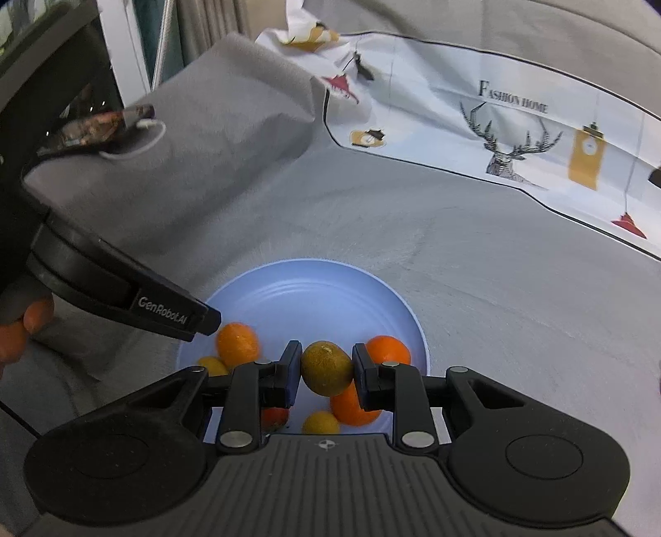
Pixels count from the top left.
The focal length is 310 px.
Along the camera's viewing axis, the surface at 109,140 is 20.9 centimetres out.
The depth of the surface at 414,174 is 41.0 centimetres.
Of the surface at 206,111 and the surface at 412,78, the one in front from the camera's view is the surface at 206,111.
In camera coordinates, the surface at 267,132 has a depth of 34.5 centimetres.
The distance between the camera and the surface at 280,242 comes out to 33.0 centimetres.
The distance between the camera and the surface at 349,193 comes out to 38.7 centimetres.
